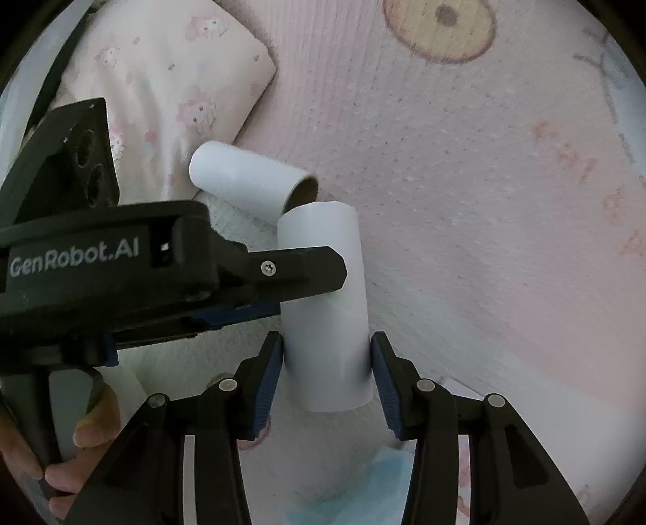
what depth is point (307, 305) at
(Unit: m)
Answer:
0.106 metres
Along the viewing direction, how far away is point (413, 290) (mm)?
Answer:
177 millimetres
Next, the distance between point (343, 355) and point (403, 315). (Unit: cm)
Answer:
8.9 centimetres
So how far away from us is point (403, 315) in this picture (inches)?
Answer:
6.9 inches
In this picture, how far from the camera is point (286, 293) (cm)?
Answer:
7.8 centimetres
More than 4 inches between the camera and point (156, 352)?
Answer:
yes
